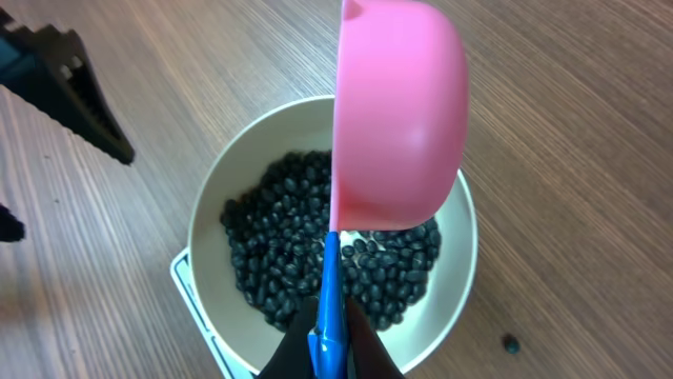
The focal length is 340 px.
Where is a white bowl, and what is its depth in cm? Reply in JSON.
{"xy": [292, 127], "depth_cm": 24.7}
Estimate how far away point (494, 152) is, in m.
0.281
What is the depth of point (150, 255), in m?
0.335
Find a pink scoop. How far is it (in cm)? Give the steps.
Location: (403, 96)
Opposite edges: (334, 113), (467, 119)
Span in the image = √((467 - 334)² + (119 - 113)²) = 133 px
Physical span ≈ 3.9 cm
Distance from the camera = focal length · physical span / span in the image = 340 · 3.9 / 133 = 10.0 cm
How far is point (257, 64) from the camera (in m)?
0.361
